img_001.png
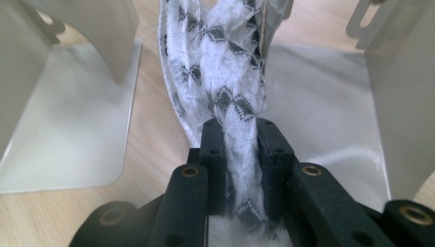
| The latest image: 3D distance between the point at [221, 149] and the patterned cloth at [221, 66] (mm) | 38 |
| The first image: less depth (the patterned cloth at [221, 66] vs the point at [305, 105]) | patterned cloth at [221, 66] |
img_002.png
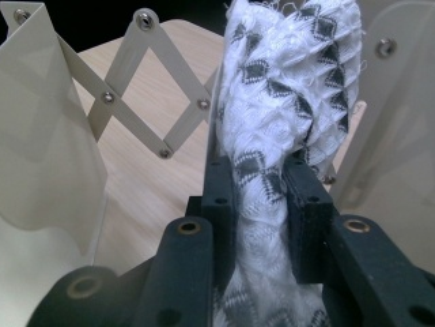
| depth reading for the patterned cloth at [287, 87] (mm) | 93 |
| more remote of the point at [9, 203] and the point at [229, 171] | point at [9, 203] |
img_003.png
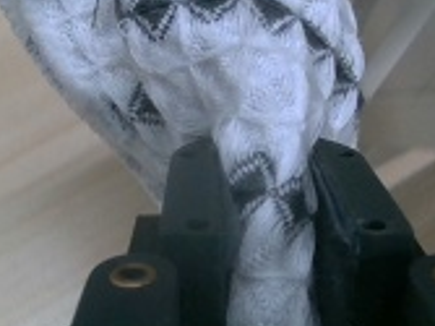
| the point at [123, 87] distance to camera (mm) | 113 |
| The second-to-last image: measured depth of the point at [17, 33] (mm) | 129 |
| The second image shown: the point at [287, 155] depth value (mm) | 93 |
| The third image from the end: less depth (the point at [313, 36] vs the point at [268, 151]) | point at [268, 151] |
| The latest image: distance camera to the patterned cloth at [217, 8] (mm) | 95 |
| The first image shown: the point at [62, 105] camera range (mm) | 172 |
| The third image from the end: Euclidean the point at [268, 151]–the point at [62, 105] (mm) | 170 |
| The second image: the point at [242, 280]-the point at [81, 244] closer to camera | point at [242, 280] |
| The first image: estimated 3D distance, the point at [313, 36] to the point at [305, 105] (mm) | 79 |
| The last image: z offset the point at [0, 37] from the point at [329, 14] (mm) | 125 |
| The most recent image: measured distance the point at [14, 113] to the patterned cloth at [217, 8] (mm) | 141 |
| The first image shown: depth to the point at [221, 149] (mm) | 79 |
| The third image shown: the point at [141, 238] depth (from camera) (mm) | 86 |
